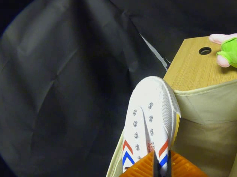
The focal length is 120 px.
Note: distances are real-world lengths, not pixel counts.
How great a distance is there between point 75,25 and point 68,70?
0.316 metres

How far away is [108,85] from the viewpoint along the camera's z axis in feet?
2.583

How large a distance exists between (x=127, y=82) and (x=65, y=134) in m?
0.569

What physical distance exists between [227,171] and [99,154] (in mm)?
775

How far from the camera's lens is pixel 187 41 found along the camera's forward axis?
0.568 metres

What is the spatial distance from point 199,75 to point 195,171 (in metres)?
0.410

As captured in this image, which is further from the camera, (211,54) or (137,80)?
(137,80)

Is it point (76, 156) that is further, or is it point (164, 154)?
point (76, 156)

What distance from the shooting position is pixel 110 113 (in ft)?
2.611

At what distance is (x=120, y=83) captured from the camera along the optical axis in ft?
2.778

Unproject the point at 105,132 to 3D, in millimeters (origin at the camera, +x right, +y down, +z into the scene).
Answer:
(-101, 325, 771)

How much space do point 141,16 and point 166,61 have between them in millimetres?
522

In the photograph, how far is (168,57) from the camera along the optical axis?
0.968m

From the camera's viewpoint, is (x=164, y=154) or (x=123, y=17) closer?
(x=164, y=154)

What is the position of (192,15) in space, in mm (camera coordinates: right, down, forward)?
(380, -539, 527)

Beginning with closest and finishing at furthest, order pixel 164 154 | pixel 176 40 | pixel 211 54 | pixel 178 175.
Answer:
1. pixel 178 175
2. pixel 164 154
3. pixel 211 54
4. pixel 176 40

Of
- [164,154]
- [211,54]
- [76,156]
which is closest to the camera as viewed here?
[164,154]

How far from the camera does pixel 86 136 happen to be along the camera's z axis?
2.295 feet

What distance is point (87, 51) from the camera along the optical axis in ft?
2.286

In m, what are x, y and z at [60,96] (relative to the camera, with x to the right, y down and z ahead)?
(-0.328, 0.040, 0.627)

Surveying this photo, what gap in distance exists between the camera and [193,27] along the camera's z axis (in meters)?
0.603

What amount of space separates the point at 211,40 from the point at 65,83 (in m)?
0.700

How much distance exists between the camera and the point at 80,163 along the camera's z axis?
0.643m
